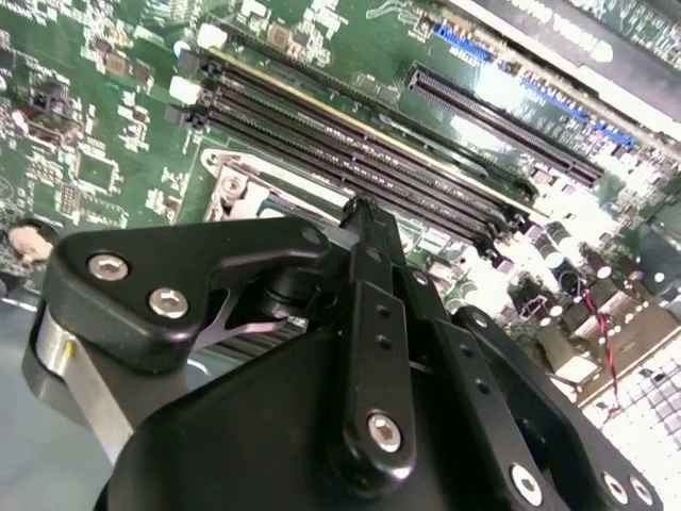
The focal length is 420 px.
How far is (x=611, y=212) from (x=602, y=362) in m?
0.077

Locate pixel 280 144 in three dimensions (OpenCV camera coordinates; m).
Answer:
(-0.024, -0.044, 0.174)

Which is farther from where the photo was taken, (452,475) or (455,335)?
(455,335)

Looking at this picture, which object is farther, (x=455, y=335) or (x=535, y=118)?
(x=535, y=118)

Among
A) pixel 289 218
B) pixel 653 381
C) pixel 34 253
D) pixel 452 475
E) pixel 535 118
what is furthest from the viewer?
pixel 653 381

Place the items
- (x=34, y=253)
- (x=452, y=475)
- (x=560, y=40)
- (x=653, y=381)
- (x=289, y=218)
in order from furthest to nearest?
(x=653, y=381) → (x=34, y=253) → (x=289, y=218) → (x=560, y=40) → (x=452, y=475)

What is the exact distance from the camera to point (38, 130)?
164 millimetres

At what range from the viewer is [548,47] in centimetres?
9.2

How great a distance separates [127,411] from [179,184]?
14.2 centimetres

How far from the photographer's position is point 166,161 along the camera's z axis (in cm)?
18.5

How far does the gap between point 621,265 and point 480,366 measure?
0.158 meters

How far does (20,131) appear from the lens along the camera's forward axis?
179mm

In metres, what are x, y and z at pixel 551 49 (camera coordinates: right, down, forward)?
(0.047, -0.045, 0.093)

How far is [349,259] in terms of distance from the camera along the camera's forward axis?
0.400ft

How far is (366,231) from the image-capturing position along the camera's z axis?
0.138 metres

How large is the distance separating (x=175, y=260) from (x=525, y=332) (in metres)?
0.209

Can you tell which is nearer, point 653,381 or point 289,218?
point 289,218

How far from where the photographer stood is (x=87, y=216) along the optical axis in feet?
0.661

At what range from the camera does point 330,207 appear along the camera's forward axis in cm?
19.3

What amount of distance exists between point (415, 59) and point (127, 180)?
135 millimetres

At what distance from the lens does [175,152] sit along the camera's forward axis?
18.2cm

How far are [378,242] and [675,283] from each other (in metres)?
0.148

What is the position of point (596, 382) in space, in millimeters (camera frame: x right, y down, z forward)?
(130, 66, 211)
